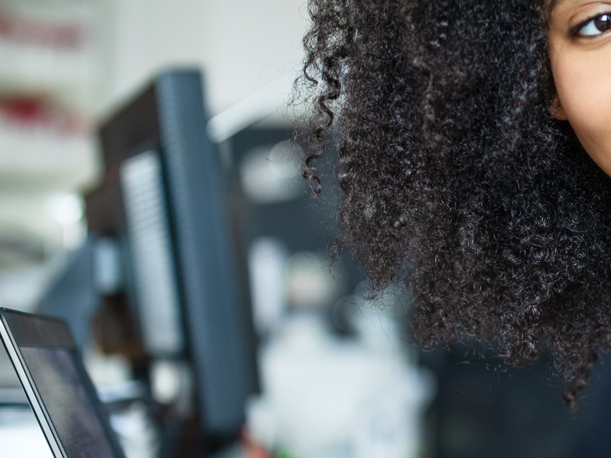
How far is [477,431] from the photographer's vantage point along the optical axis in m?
2.92

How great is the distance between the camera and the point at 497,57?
1.24 meters

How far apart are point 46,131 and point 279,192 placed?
1.24 meters

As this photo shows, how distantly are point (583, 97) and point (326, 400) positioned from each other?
9.63 feet

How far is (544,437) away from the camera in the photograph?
282cm

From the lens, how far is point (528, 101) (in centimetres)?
123

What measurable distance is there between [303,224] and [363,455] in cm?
88

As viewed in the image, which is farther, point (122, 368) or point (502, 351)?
point (122, 368)

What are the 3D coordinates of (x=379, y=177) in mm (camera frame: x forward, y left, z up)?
(1331, -64, 44)

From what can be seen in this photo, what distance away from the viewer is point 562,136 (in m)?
1.27

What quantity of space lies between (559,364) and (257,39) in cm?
426

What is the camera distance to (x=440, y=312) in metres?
1.39

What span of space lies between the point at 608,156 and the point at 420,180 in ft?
0.85

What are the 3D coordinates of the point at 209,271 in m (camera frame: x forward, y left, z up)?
(1.64, 0.09, -0.04)

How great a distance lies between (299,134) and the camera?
4.58 feet

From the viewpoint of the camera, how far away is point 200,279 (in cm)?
164

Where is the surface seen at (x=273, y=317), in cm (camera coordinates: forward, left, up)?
(404, 7, -22)

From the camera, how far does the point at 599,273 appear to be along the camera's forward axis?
128 centimetres

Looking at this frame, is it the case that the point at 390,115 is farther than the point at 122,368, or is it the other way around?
the point at 122,368

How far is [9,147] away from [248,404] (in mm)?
3592
